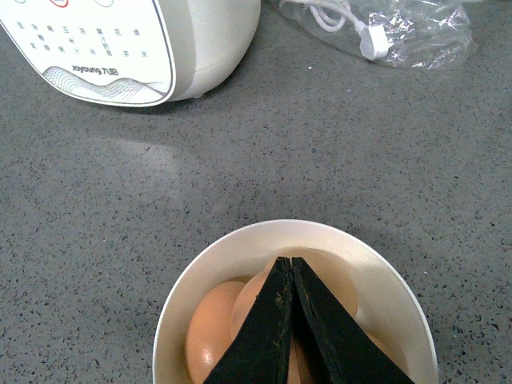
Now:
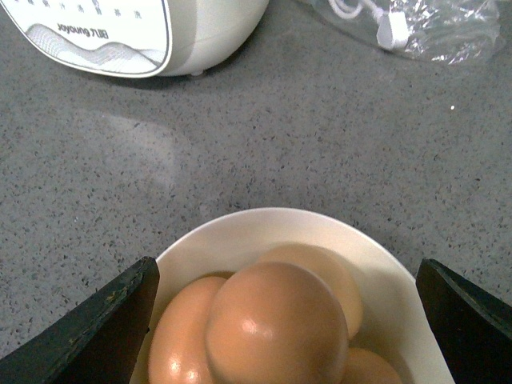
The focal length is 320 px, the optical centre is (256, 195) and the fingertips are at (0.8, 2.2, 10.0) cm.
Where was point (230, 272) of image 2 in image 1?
[245, 276]
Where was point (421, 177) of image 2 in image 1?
[405, 178]
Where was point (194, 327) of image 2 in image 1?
[221, 324]
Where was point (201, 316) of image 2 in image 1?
[225, 315]
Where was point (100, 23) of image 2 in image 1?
[110, 63]
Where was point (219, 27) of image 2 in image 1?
[216, 56]
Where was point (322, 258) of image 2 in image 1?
[322, 260]
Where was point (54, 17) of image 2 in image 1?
[68, 60]
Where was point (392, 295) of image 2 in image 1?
[382, 287]
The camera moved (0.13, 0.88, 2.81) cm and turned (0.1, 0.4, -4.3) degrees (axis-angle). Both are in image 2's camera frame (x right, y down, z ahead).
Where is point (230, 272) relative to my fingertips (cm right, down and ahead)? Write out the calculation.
Match in image 1: (245, 276)
Lens distortion: small
With the camera's turn undone = (245, 276) rotated by (-0.1, -0.4, 4.3) degrees = (237, 275)
Parallax in x = 237 - 230 = 7 px, too small to triangulate
Estimated depth ~ 14.7 cm
Right of the camera = (x - centre x) * depth / focal length = (230 - 256) * 14.7 / 320 = -1.2 cm
Down from the camera = (y - centre y) * depth / focal length = (272 - 195) * 14.7 / 320 = 3.5 cm
From the fingertips = (right, down, depth) - fingertips = (-1.2, 3.5, 14.7) - (0.8, 2.2, 10.0) = (-2.0, 1.3, 4.7) cm
Between the fingers? no
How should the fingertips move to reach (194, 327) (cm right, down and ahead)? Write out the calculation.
Match in image 1: (221, 324)
Lens distortion: small
With the camera's turn undone = (221, 324) rotated by (-0.1, -0.4, 4.3) degrees = (209, 322)
Parallax in x = 209 - 194 = 15 px
Pixels from centre = 209 - 256 = -47 px
Depth = (focal length * move right - pixels from centre * move ahead) / parallax = (320 * 0.13 - (-47) * 2.81) / 15 = (41.6 - (-132.07)) / 15 = 173.67 / 15 = 11.6 cm
Right of the camera = (x - centre x) * depth / focal length = (194 - 256) * 11.6 / 320 = -2.2 cm
Down from the camera = (y - centre y) * depth / focal length = (327 - 195) * 11.6 / 320 = 4.8 cm
From the fingertips = (right, down, depth) - fingertips = (-2.2, 4.8, 11.6) - (0.8, 2.2, 10.0) = (-3.0, 2.6, 1.6) cm
Between the fingers? no
